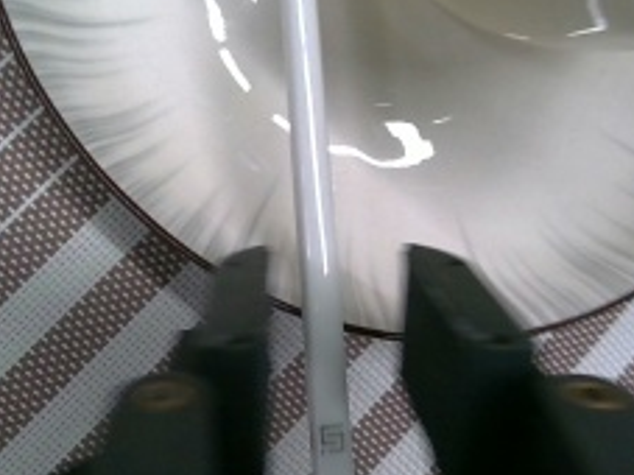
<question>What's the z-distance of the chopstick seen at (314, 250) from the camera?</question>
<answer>roughly 9.4 cm</answer>
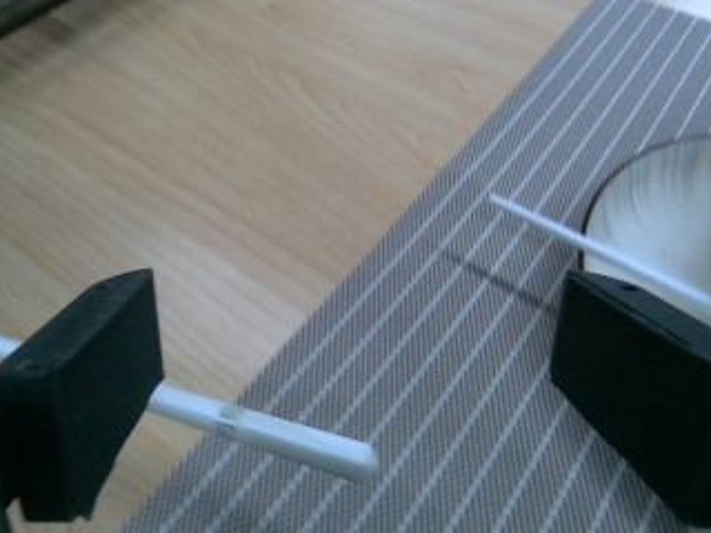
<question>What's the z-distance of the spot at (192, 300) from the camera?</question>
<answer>roughly 20.9 cm</answer>
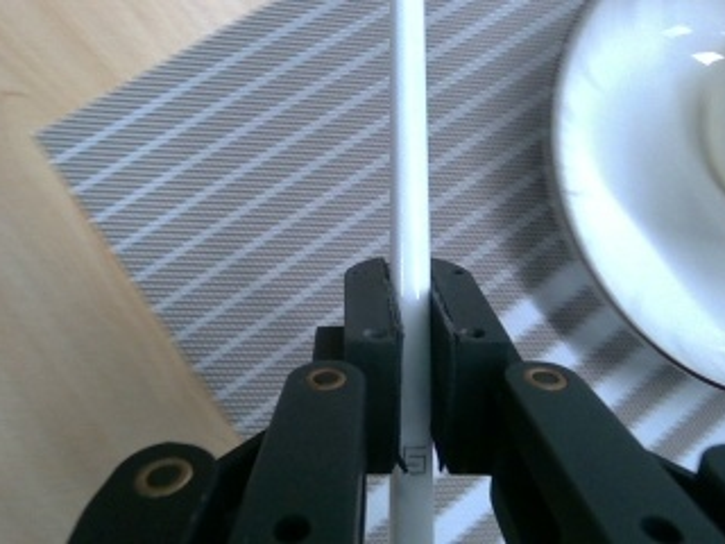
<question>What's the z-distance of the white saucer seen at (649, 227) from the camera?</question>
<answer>roughly 19.8 cm</answer>
